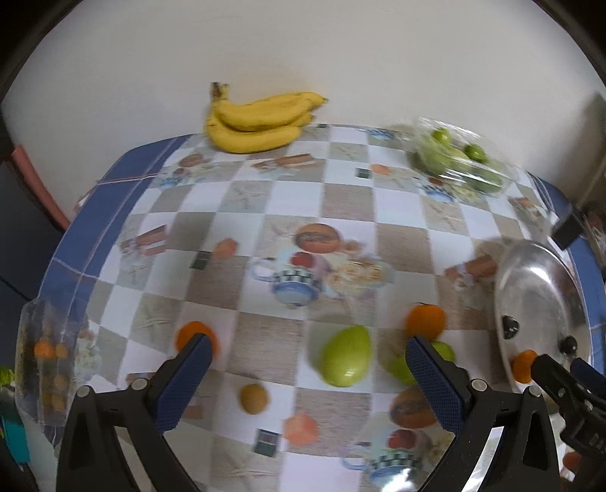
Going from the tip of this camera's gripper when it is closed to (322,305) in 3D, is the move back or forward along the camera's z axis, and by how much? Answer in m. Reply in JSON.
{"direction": "forward", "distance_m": 0.086}

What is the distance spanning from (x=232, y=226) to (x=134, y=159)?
0.421 m

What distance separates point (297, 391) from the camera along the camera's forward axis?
178mm

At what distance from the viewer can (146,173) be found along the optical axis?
0.359m

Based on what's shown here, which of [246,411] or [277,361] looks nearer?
[246,411]

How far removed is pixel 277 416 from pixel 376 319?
12.5 cm

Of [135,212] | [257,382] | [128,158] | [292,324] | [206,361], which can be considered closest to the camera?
[206,361]

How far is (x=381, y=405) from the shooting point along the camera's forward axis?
16.7cm

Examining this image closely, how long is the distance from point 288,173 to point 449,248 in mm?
235

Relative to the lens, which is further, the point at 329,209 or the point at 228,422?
the point at 329,209

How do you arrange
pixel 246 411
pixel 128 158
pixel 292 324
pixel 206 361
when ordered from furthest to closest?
pixel 128 158 > pixel 292 324 > pixel 246 411 > pixel 206 361

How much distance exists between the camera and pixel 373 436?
0.500 feet

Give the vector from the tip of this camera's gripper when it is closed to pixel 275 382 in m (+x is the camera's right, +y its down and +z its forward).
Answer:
(-0.027, 0.065, 0.052)

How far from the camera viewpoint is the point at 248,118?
30.9 cm

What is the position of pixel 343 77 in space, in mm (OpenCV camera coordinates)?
(65, -338, 311)

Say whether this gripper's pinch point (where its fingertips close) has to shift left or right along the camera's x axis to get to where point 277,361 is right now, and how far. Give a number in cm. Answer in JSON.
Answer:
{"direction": "left", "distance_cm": 2.6}

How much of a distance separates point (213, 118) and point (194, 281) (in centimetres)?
29.1

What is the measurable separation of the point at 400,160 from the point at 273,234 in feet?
0.796

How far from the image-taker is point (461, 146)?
0.322 m

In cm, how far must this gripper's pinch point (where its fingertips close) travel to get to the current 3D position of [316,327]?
7.9

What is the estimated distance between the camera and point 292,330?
206 millimetres

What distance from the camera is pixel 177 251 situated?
0.837 feet

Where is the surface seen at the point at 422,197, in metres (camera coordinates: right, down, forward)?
(0.157, -0.095, 0.280)

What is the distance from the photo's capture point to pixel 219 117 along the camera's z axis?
0.317 meters

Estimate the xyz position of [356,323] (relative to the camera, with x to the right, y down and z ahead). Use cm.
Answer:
(4.5, 5.2, 20.7)

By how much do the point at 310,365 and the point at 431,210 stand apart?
0.238 meters
